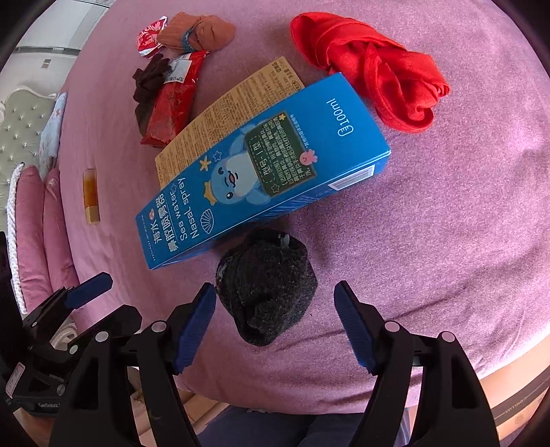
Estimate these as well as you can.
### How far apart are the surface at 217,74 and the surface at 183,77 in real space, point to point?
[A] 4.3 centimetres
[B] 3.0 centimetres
B

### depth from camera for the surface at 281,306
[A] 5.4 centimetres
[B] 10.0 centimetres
B

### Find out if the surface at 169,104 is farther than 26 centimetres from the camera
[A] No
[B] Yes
A

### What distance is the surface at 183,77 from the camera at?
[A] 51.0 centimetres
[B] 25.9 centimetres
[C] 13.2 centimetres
C

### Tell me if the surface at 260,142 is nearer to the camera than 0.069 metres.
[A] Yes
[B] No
B

